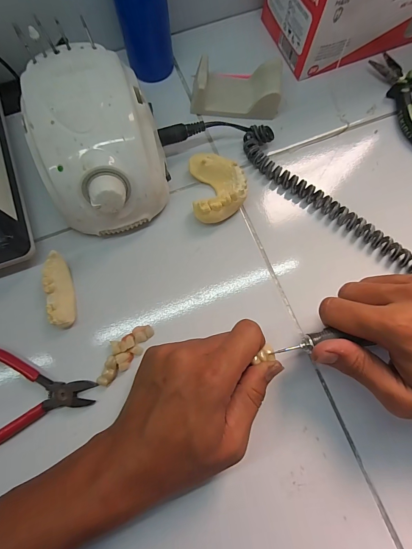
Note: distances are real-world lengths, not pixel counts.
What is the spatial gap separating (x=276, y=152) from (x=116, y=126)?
167 millimetres

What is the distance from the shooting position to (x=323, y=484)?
0.800 ft

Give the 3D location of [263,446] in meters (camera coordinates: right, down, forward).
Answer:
(0.048, 0.143, 0.250)

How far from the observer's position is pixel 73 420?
25.7cm

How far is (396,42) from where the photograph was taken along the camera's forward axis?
0.328 m

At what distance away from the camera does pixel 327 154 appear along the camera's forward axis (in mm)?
316

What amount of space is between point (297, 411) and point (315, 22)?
0.354 m

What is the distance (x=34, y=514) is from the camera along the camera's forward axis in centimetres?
19.3

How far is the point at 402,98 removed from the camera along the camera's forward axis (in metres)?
0.317

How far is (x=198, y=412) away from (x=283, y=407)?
9.9 centimetres

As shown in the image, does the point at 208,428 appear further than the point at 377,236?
No

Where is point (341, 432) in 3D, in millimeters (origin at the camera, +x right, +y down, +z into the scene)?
(114, 133, 254)

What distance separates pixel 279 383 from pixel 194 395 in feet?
0.321

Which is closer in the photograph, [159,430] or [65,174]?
[159,430]

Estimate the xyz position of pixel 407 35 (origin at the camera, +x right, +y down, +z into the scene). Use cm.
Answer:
(21.9, -26.1, 32.6)

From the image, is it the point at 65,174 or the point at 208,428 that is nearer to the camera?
the point at 208,428

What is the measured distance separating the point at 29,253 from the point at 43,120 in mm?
113

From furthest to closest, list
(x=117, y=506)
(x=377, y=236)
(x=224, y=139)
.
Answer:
(x=224, y=139), (x=377, y=236), (x=117, y=506)

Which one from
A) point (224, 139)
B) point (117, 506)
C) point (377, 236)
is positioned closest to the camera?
point (117, 506)

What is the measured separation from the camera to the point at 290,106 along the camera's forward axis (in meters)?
0.329

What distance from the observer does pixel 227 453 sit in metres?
0.198

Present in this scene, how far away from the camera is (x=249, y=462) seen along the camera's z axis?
0.812 feet

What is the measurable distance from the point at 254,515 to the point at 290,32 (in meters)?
0.453
